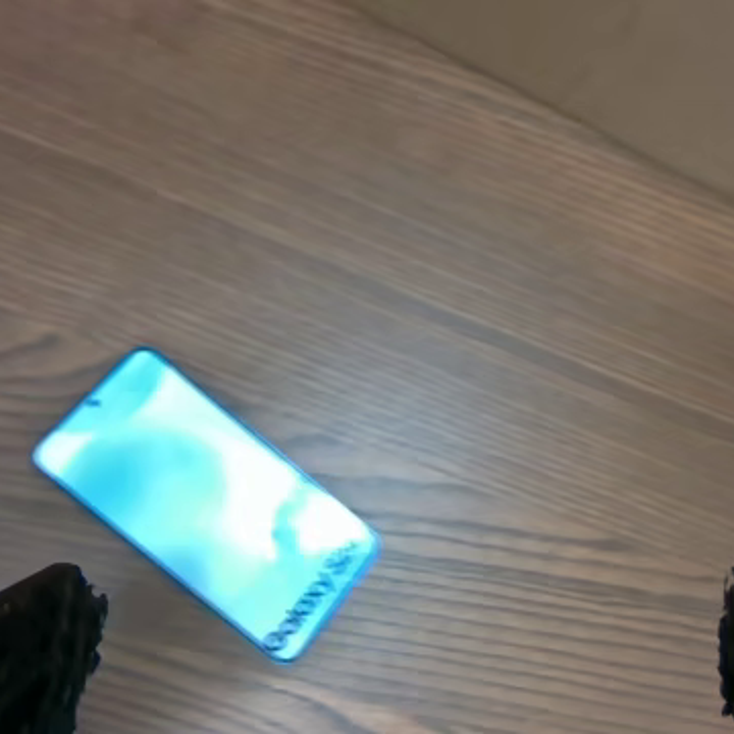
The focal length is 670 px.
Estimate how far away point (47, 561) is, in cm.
30.0
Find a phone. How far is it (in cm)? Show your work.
Position in the image: (147, 451)
Opposite edges: (83, 398), (337, 606)
Apparent span = sqrt((337 - 83)^2 + (606 - 398)^2) = 328 px
Actual span: about 15.7 cm
Depth = focal length * actual span / apparent span = 670 * 15.7 / 328 = 32.1 cm
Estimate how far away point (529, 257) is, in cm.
41.1
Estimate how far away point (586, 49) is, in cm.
39.1
